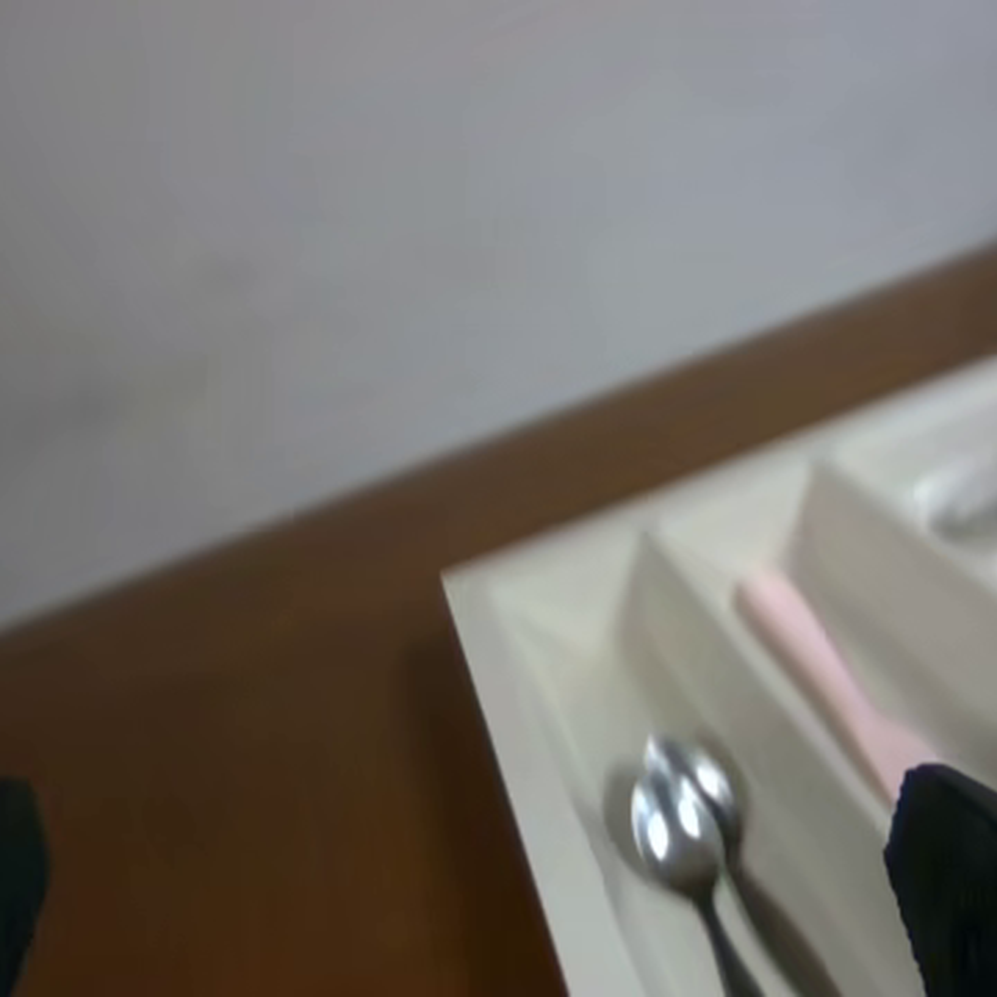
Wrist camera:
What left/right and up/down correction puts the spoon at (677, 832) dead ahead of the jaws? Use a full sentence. Along its own axes, the gripper should go toward the spoon at (677, 832) by 6.6 centimeters right and 15.1 centimeters down.
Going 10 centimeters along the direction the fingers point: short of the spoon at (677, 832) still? Yes.
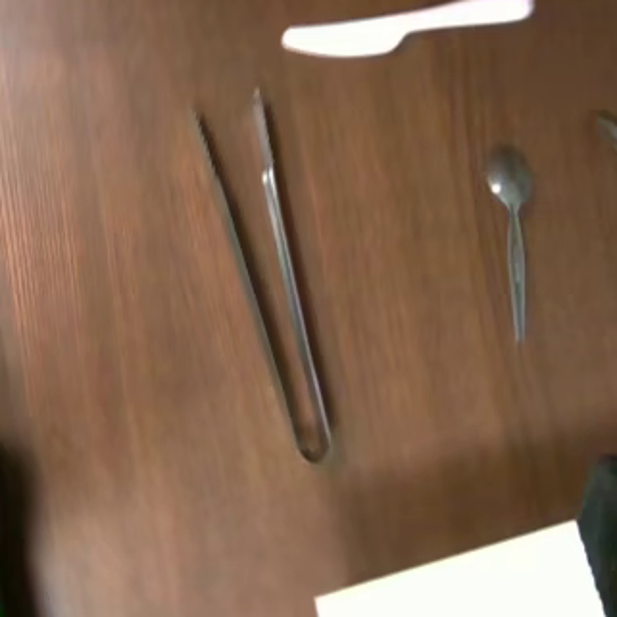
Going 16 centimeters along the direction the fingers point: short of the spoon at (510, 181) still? Yes.
